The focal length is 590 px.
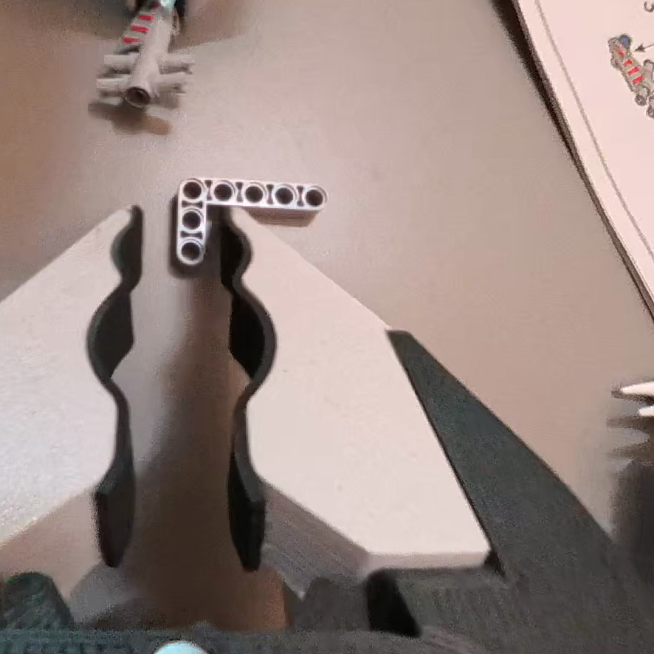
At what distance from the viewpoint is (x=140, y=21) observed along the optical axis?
0.15m

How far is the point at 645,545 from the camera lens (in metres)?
0.18

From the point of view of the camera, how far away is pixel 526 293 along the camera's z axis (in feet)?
0.60

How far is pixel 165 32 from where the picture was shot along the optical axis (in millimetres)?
148

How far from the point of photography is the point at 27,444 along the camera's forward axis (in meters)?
0.07

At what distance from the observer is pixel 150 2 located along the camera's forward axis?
5.85 inches

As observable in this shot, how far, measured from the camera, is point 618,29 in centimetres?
20.0

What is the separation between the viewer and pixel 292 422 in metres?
0.08
